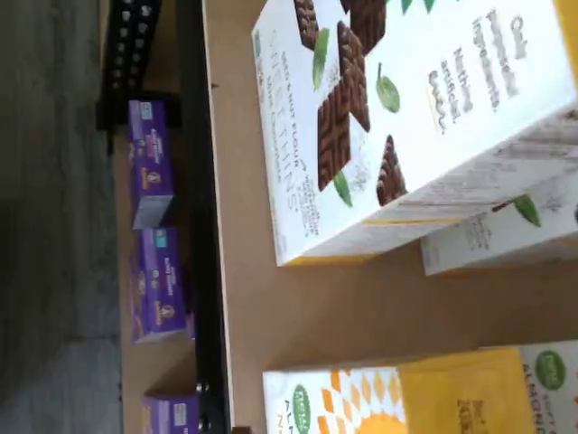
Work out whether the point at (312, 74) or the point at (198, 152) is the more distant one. The point at (198, 152).
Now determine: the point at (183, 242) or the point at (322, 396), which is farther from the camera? The point at (183, 242).
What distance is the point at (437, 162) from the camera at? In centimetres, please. Approx. 16.3 centimeters.
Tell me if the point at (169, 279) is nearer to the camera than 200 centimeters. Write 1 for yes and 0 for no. 1
